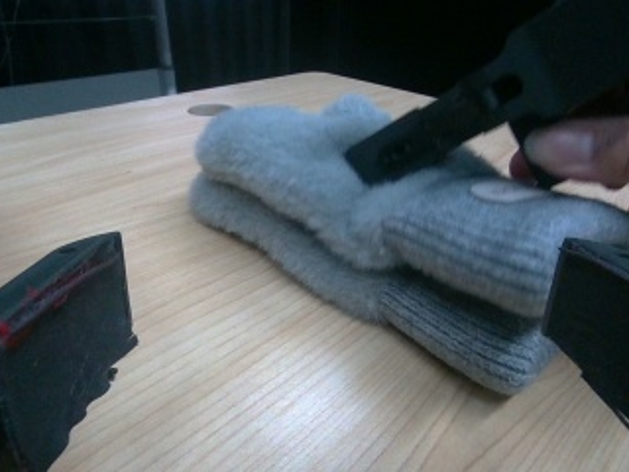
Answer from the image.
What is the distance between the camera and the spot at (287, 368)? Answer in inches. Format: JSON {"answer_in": 6.5}
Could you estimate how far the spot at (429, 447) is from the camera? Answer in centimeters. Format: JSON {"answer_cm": 14.0}
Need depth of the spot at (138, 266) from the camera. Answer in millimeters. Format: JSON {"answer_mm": 216}
